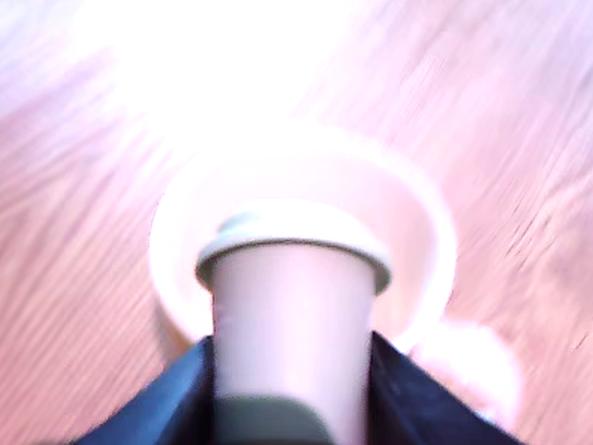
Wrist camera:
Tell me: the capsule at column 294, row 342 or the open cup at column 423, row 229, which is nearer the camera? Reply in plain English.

Of the capsule at column 294, row 342 and the open cup at column 423, row 229, the camera is closer to the capsule.

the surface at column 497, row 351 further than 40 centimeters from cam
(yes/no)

no

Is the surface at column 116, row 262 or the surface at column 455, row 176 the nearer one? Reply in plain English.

Checking the surface at column 116, row 262 against the surface at column 455, row 176, the one with less depth is the surface at column 116, row 262.

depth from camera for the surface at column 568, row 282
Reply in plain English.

The surface at column 568, row 282 has a depth from the camera of 28.3 centimeters.

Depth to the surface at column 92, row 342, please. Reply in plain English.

The distance between the camera and the surface at column 92, row 342 comes out to 24.8 centimeters.

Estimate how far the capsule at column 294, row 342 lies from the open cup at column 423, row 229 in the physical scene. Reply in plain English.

In the real scene, the open cup at column 423, row 229 and the capsule at column 294, row 342 are separated by 10.2 centimeters, point to point.

